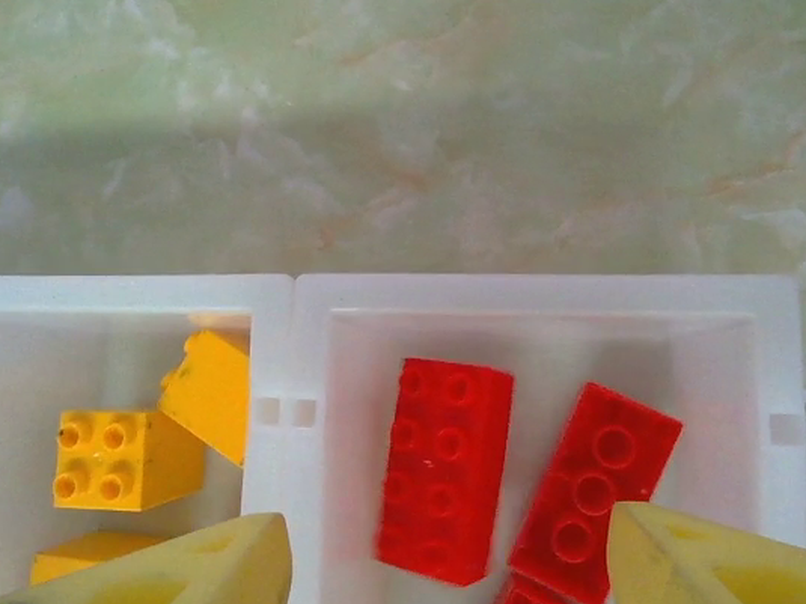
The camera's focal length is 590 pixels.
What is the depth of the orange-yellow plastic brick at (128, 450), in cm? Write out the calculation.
Real span ≈ 3.2 cm
Endpoints: (128, 411), (128, 511)
Span in pixels = 511 - 411 = 100 px
Depth = focal length * real span / span in pixels = 590 * 3.2 / 100 = 18.9 cm
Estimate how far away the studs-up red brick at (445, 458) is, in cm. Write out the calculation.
Real span ≈ 6.4 cm
Endpoints: (429, 576), (459, 364)
Span in pixels = sqrt((459 - 429)^2 + (576 - 364)^2) = 214 px
Depth = focal length * real span / span in pixels = 590 * 6.4 / 214 = 17.6 cm
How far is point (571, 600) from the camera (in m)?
0.194
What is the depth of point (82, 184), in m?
0.253
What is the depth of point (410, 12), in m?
0.241
